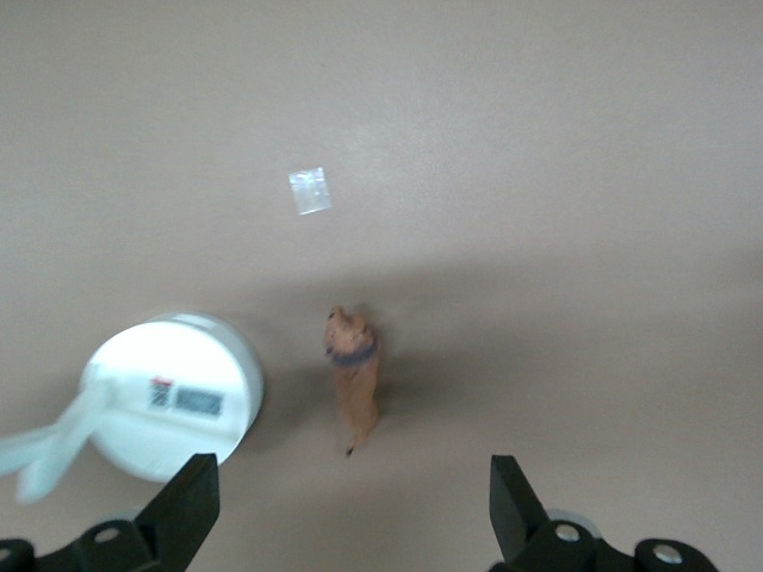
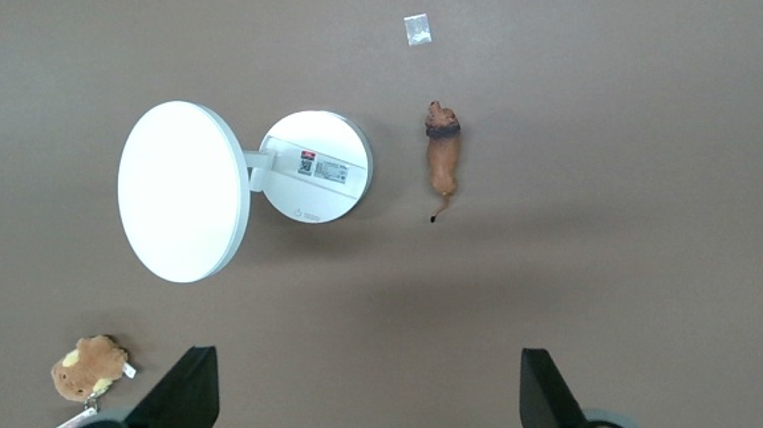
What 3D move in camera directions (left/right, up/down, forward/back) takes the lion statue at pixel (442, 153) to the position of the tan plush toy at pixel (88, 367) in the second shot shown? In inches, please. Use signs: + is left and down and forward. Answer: (15.6, 9.5, 3.1)
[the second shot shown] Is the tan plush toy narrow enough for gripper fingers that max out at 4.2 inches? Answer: yep
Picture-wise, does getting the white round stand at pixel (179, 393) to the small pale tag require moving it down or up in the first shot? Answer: up
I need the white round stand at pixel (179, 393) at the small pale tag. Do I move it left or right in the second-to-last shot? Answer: right
